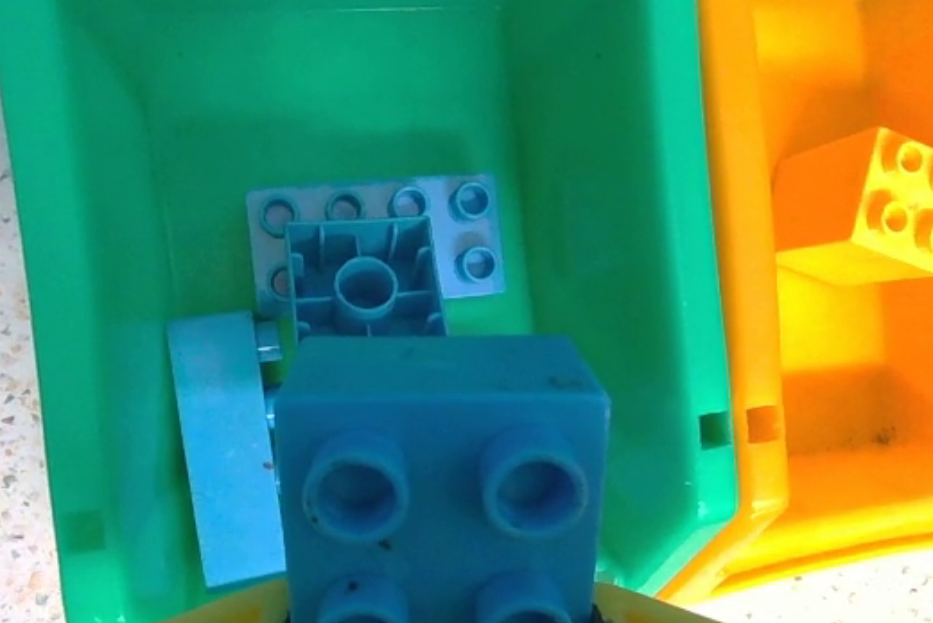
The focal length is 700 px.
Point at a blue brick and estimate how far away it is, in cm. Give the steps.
Position in the image: (442, 460)
Opposite edges: (287, 564), (592, 564)
Size in pixels = 592 − 287 = 305 px
Physical size ≈ 3.2 cm
Depth = focal length × physical size ÷ size in pixels = 700 × 3.2 ÷ 305 = 7.3 cm
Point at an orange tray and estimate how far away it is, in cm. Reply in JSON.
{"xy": [840, 35], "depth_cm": 21.9}
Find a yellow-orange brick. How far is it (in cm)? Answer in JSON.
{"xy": [869, 205], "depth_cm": 18.1}
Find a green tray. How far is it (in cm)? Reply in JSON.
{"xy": [187, 70], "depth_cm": 18.1}
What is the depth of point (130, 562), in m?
0.116
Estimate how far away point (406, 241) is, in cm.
15.8
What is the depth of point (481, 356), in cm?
7.8
